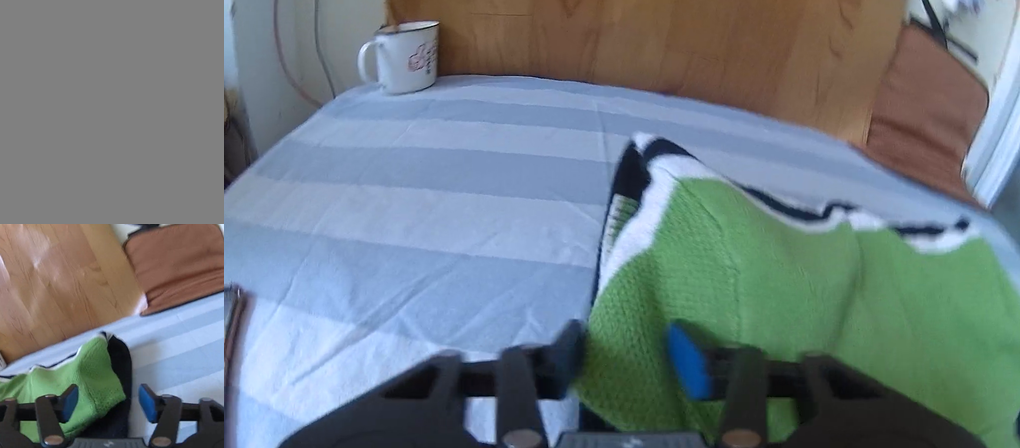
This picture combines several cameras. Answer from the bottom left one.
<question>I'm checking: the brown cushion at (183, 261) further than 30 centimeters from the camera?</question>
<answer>yes</answer>
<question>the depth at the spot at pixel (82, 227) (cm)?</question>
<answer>about 48.5 centimeters</answer>
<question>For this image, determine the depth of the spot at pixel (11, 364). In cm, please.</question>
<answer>about 69.7 centimeters</answer>
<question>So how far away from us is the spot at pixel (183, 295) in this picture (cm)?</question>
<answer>about 50.5 centimeters</answer>
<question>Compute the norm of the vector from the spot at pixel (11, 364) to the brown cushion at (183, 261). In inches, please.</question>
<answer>about 29.9 inches</answer>
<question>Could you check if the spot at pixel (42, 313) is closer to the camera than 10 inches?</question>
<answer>no</answer>
